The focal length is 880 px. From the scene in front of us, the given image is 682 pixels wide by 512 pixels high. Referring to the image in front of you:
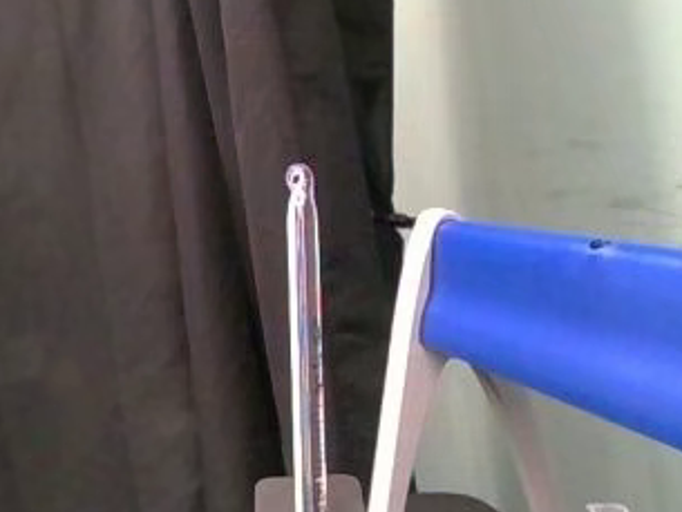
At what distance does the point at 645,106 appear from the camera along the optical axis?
0.887 meters

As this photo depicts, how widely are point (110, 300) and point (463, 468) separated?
562 millimetres

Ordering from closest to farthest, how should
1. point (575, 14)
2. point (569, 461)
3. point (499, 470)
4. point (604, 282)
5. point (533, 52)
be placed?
point (604, 282) < point (575, 14) < point (533, 52) < point (569, 461) < point (499, 470)

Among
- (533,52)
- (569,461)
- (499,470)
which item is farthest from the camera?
(499,470)

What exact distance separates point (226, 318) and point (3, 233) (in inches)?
13.98

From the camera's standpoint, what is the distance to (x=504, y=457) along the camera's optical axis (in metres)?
1.201

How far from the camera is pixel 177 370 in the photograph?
3.617 feet

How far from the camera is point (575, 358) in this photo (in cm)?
38.3

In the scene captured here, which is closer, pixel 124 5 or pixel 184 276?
pixel 184 276

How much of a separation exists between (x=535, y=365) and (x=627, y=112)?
57.8 centimetres

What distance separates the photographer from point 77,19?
43.04 inches

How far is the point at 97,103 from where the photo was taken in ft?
3.623

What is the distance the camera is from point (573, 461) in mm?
1108

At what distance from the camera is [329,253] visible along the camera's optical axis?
0.885 m

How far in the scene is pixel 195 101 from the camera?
0.975m

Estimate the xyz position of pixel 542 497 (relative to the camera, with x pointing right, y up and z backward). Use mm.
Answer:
(116, -141, -542)

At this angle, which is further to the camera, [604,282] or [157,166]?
[157,166]

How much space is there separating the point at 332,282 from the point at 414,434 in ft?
1.298

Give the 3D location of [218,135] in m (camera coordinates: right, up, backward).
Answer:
(-0.135, 0.133, -0.950)

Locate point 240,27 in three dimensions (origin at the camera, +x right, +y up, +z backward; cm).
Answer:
(-10.0, 22.7, -85.7)

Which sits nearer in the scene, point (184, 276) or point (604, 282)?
point (604, 282)

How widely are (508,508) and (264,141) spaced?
63.8 cm

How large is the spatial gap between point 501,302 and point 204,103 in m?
0.619
